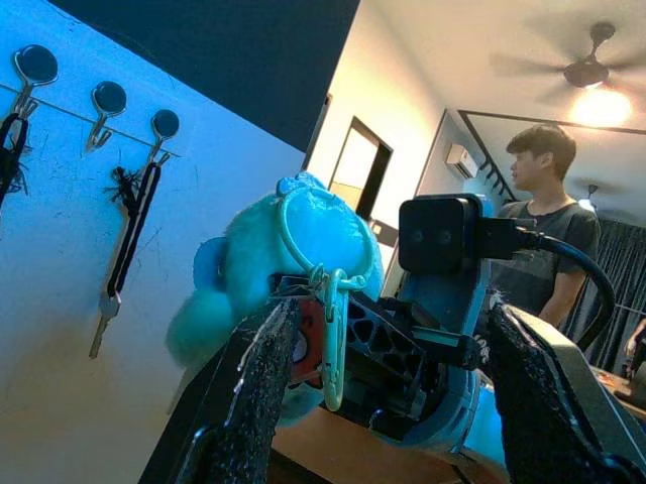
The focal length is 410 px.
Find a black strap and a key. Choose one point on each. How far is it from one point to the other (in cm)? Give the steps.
Black strap: at (153, 170), depth: about 29.6 cm
Key: at (111, 305), depth: about 29.2 cm
Difference in the image plane: about 10.1 cm
Depth difference = 29.6 - 29.2 = 0.4 cm
Total distance = sqrt(difference in the image plane^2 + depth difference^2) = sqrt(10.1^2 + 0.4^2) = 10.1 cm
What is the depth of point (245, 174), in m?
0.377
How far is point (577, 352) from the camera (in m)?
0.081
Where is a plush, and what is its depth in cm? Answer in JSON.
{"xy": [234, 264], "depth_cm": 13.3}
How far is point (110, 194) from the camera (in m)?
0.280
